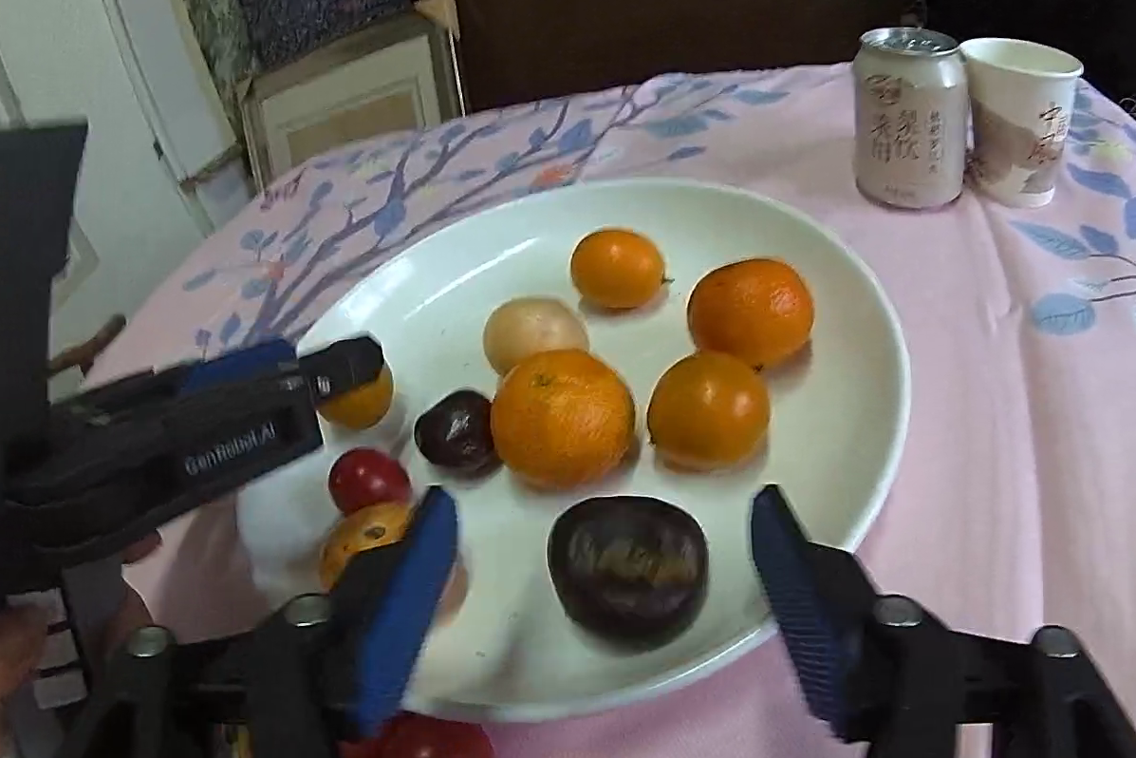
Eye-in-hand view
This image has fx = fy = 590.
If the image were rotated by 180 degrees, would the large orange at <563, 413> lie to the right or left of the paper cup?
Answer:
Right
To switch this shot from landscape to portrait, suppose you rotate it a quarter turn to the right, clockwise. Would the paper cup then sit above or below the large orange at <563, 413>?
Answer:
Below
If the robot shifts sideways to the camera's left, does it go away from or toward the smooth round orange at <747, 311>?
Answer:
Away from
